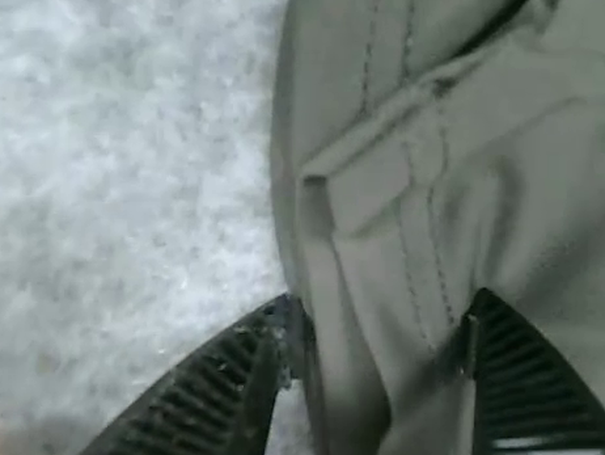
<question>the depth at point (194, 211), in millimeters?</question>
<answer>About 111 millimeters from the camera.</answer>
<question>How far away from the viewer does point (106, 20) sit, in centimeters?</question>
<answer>About 9.5 centimeters.</answer>
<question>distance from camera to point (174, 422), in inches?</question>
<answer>Close to 3.7 inches.</answer>
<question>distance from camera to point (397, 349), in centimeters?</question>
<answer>Around 12.1 centimeters.</answer>
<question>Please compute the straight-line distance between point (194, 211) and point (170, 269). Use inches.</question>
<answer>Around 0.5 inches, point to point.</answer>
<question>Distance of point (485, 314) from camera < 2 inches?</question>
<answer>nope</answer>
